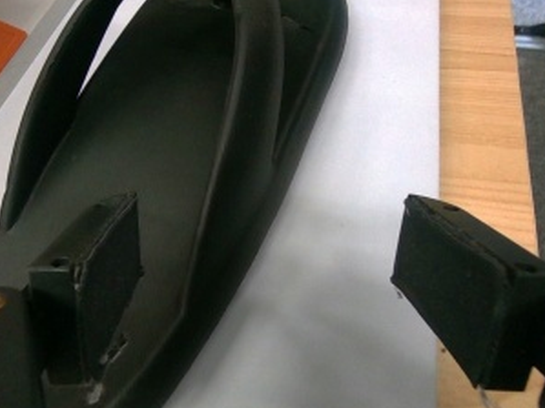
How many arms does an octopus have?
Eight arms

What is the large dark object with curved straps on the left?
It is a flip-flop style sandal.

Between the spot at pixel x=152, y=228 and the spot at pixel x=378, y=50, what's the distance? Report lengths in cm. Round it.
16 centimetres

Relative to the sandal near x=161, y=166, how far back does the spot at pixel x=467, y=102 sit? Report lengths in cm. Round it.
6 centimetres

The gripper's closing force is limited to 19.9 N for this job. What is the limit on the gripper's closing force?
19.9 N

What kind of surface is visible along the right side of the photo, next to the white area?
It is a light brown surface with a wood grain.

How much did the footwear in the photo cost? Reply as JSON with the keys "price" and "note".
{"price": null, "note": "The price can't be told from the photo."}

